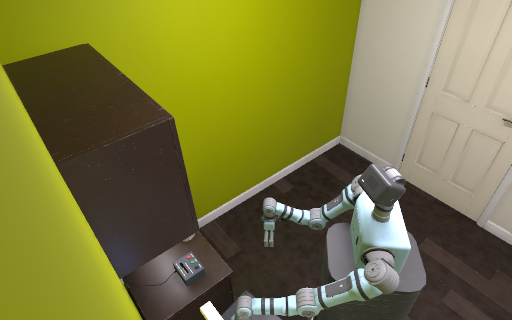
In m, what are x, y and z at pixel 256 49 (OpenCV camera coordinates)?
(0.004, -0.793, 2.429)

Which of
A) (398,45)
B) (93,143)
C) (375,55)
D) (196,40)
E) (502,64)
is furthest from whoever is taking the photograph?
(375,55)

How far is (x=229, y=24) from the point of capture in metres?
2.183

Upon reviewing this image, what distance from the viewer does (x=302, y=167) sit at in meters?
3.580

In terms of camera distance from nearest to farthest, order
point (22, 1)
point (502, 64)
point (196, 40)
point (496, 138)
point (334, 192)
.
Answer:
point (22, 1) → point (196, 40) → point (502, 64) → point (496, 138) → point (334, 192)

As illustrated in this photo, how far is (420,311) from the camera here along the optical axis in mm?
2390

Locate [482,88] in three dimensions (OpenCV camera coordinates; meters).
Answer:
(1.638, -0.517, 2.448)

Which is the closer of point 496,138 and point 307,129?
point 496,138

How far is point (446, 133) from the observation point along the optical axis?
2820mm

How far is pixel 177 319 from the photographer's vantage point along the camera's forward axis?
5.362 ft

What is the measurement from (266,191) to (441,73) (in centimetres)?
180.2

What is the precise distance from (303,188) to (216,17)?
6.069ft

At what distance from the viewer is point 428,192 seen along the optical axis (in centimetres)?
321.8

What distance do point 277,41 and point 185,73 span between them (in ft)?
2.565

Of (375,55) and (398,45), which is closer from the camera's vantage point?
(398,45)

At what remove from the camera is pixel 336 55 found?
3.055 metres

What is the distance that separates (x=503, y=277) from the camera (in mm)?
2563

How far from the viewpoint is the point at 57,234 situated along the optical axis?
0.107 metres

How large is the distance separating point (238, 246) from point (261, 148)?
0.874 meters

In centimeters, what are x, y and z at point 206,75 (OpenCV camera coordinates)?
(-33.1, -56.6, 226.6)

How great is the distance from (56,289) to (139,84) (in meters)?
2.095

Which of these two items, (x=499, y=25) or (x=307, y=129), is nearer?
(x=499, y=25)

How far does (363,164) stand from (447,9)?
164.3 cm
